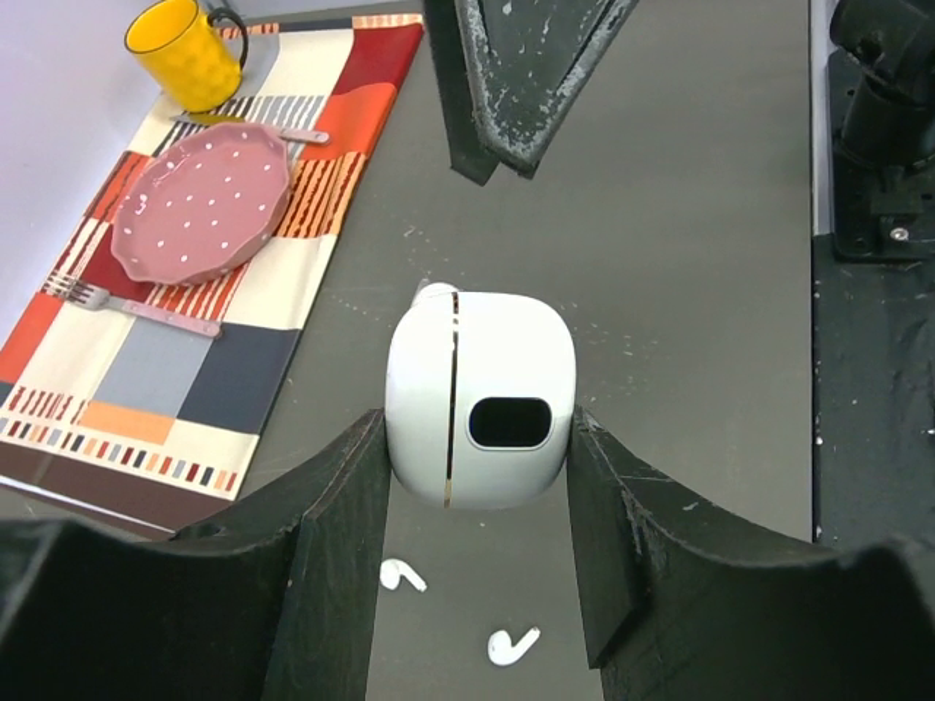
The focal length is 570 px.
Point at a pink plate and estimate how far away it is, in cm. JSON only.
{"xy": [206, 205], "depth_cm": 56.5}
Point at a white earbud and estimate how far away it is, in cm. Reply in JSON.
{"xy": [504, 653], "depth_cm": 33.0}
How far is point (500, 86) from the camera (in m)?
0.11
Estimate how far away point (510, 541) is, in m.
0.36
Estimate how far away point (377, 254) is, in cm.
49.4
